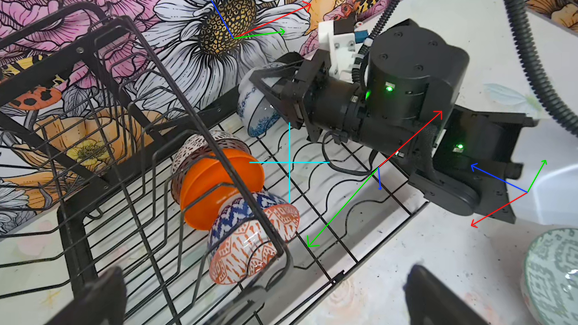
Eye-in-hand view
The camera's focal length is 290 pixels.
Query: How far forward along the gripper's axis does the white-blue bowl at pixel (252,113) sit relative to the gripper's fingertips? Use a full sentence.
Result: The forward offset of the white-blue bowl at pixel (252,113) from the gripper's fingertips along the approach axis is 0.284 m.
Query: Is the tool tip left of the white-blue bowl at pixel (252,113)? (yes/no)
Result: no
